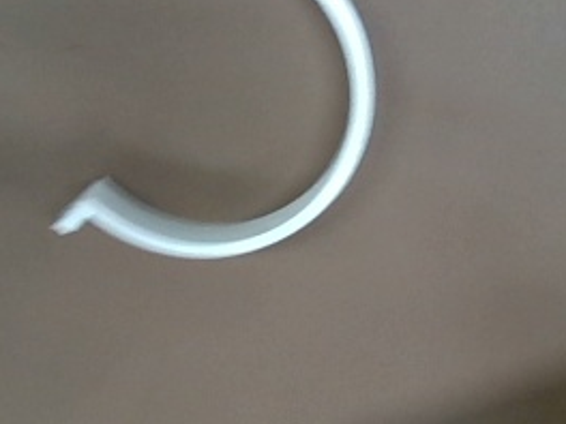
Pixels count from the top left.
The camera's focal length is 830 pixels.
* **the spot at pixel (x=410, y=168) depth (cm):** 40.6
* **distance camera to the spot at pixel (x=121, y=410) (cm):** 46.3
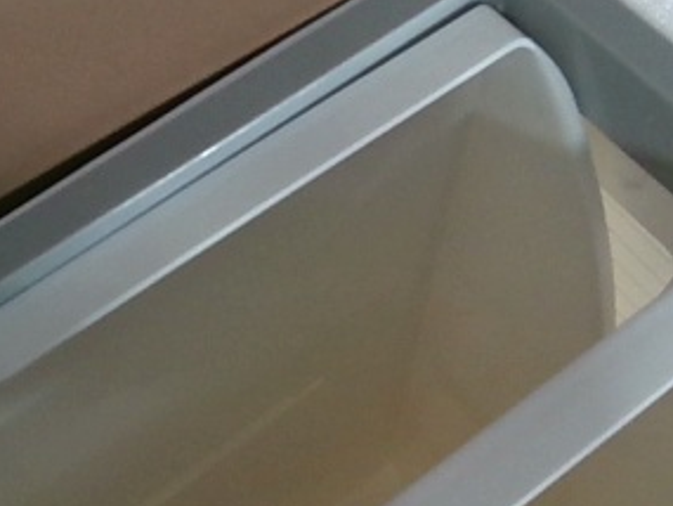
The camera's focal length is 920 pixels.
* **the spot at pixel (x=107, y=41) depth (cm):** 14.3
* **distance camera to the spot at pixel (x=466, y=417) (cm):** 31.6
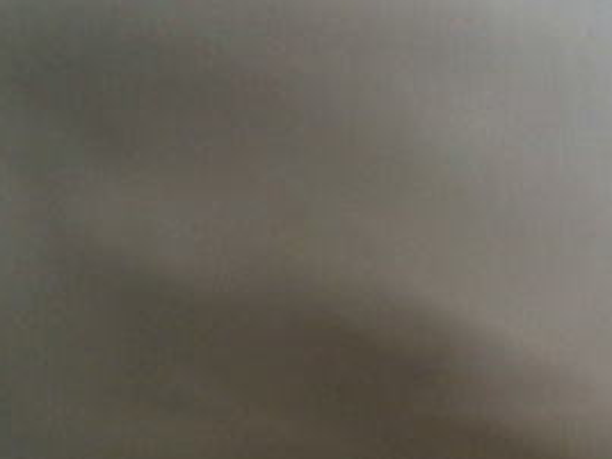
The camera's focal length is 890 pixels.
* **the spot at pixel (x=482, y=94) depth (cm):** 17.2
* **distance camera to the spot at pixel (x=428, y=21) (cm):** 16.9
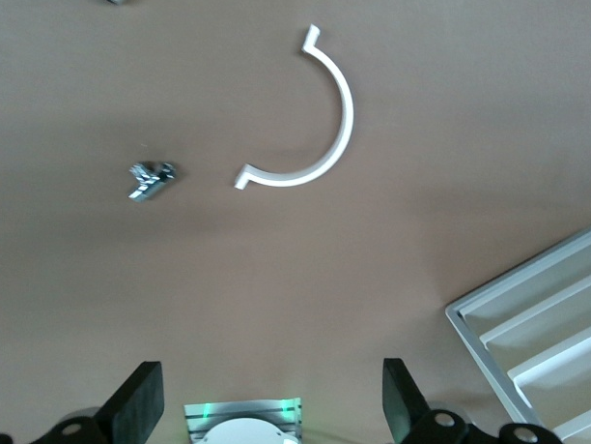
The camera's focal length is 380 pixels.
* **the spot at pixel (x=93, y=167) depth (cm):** 44.2
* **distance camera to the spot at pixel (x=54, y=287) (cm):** 50.3
